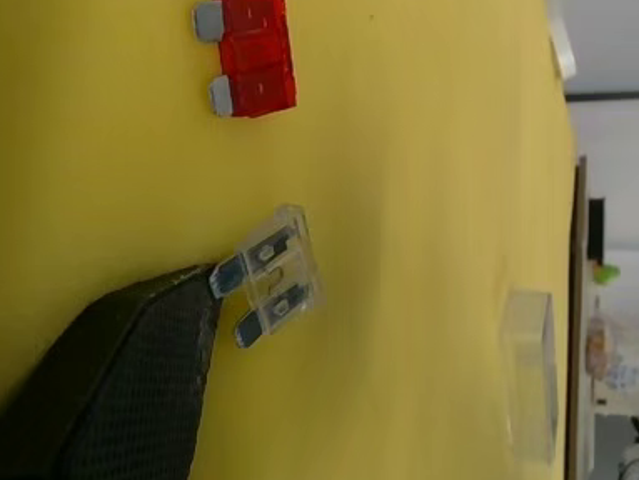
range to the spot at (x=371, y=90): 15.3 cm
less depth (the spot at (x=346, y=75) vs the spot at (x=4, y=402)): The spot at (x=4, y=402)
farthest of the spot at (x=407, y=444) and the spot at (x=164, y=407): The spot at (x=407, y=444)
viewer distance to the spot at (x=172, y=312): 7.9 cm
